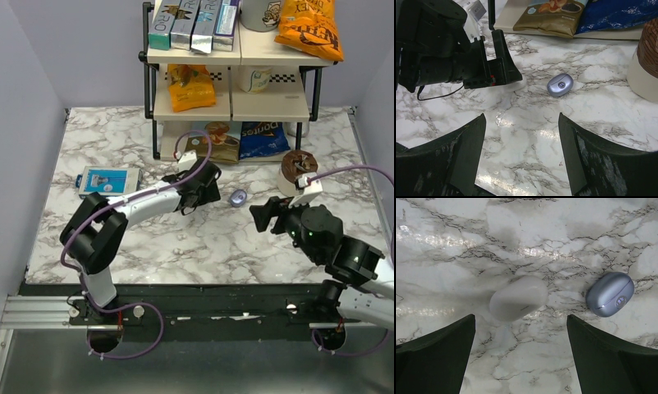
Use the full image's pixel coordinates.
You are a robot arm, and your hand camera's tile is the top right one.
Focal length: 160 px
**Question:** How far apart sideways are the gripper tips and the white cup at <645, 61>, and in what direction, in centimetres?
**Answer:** right 19.8 centimetres

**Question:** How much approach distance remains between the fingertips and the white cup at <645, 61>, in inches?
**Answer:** approx. 5.1 inches

